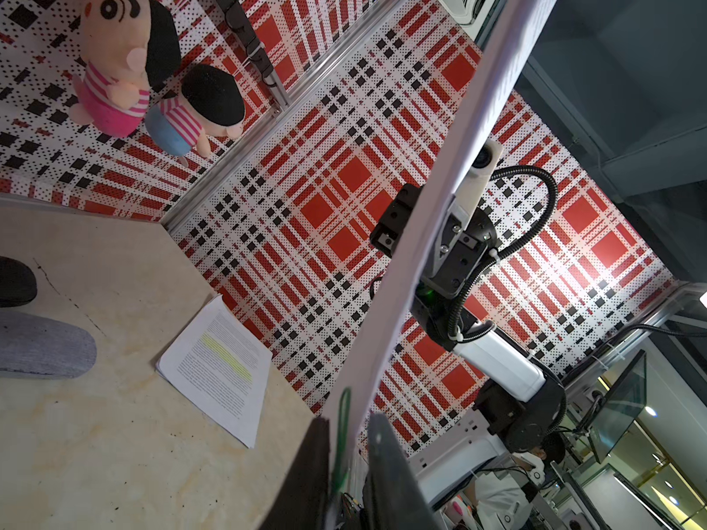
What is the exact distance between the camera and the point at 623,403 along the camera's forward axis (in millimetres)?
707

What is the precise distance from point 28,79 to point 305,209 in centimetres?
54.9

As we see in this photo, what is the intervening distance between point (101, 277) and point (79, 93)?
0.883 ft

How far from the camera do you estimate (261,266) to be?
2.808 ft

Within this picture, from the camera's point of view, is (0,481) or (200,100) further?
(200,100)

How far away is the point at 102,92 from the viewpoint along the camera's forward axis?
0.373 m

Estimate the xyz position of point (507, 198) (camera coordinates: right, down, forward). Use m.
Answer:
(0.404, -0.164, 0.792)

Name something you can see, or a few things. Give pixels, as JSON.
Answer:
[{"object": "green bent-wire paperclip", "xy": [343, 427]}]

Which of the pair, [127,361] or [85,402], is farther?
[127,361]

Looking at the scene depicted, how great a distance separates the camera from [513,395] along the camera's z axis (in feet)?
1.488

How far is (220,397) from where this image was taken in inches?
21.54

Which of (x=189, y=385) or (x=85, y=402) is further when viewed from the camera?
(x=189, y=385)

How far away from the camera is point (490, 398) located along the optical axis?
0.472 metres

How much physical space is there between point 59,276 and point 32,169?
20.8cm

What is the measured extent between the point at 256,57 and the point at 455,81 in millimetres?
517

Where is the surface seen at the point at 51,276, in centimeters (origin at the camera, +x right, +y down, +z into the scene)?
(-44.4, 1.6, 42.5)

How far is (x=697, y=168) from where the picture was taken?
2024mm

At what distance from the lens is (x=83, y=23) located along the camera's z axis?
1.131ft
